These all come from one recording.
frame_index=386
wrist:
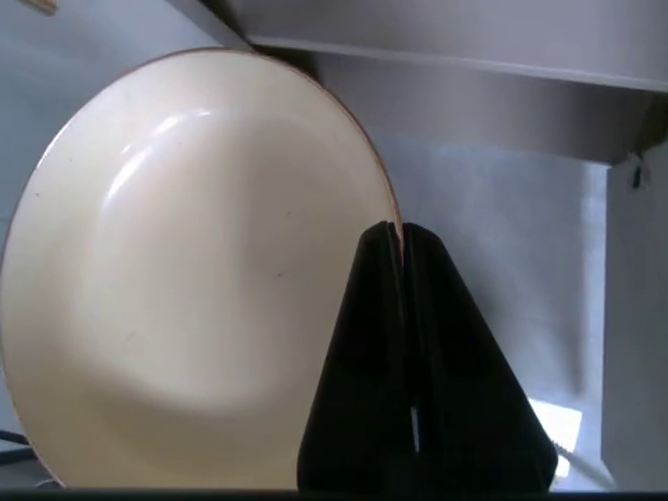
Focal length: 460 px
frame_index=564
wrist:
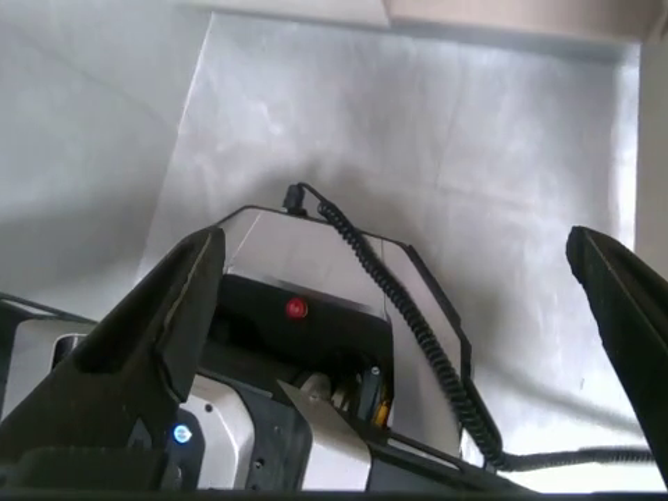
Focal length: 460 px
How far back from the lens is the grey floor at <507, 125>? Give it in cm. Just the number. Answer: 79.1
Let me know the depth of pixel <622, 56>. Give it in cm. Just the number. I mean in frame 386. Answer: 33.1
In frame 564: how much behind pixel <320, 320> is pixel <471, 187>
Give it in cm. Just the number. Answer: 19.9
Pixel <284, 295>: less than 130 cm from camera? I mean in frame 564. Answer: Yes
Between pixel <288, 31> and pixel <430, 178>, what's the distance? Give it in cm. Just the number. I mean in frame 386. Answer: 42.3
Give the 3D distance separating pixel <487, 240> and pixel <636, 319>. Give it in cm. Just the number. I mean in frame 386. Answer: 28.6
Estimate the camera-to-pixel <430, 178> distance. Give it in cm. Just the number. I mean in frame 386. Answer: 77.9
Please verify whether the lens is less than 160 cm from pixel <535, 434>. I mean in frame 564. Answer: Yes
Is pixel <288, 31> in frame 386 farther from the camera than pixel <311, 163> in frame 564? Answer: No
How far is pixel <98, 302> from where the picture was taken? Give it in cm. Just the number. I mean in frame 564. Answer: 90.4
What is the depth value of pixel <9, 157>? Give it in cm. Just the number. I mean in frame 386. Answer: 67.7
